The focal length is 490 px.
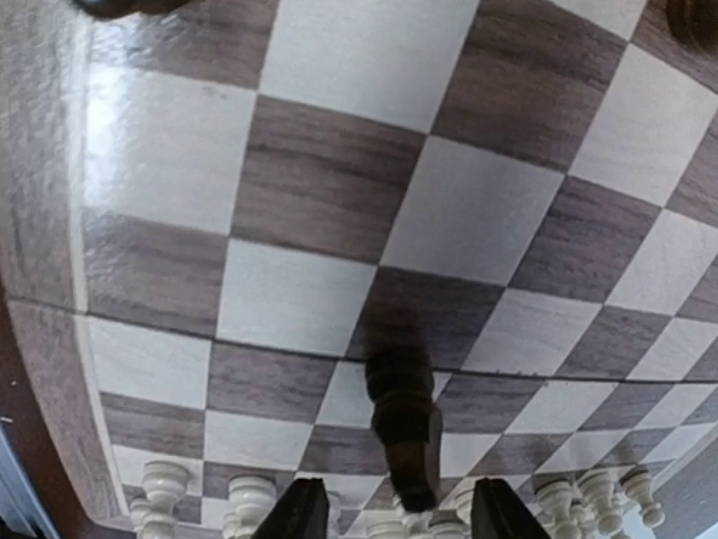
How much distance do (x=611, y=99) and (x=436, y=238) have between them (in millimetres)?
45

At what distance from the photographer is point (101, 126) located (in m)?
0.075

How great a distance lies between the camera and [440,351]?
118mm

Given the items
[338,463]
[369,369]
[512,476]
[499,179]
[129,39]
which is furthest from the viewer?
[512,476]

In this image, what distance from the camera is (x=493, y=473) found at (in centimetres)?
16.6

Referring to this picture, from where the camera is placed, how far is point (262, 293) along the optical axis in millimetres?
101

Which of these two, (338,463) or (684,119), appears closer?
(684,119)

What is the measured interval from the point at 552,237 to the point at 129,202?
87 mm

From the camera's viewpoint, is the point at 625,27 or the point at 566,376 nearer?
the point at 625,27

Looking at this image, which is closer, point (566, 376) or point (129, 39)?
point (129, 39)

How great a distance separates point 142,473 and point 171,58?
0.452ft

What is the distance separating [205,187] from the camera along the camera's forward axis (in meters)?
0.085

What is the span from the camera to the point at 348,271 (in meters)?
0.100

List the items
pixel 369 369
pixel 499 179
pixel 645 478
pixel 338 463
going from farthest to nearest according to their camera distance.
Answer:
pixel 645 478 → pixel 338 463 → pixel 369 369 → pixel 499 179

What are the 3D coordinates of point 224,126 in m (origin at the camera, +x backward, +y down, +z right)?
(-0.078, -0.024, -0.023)

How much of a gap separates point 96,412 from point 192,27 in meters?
0.110

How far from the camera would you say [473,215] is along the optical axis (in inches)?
3.71

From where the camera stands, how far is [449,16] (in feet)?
0.228

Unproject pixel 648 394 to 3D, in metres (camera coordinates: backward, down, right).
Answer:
(-0.147, 0.046, 0.101)

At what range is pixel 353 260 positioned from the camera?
3.86 inches

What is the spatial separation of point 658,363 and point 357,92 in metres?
0.128

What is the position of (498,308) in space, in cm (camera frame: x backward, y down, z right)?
(-11.0, 0.9, 3.2)

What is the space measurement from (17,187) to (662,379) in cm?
19.0
